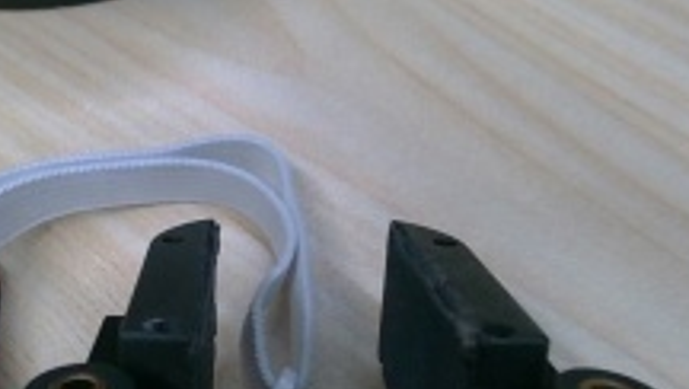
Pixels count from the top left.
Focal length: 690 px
I'd like the distance from the camera to the spot at 90,173. No need to be exact.
Answer:
11 cm
Please report the distance between the lens and the spot at 413,358. No need to be exact.
Answer:
8 cm
Which is closer to the camera if you compare the spot at 106,36 and the spot at 65,259?
Answer:
The spot at 65,259
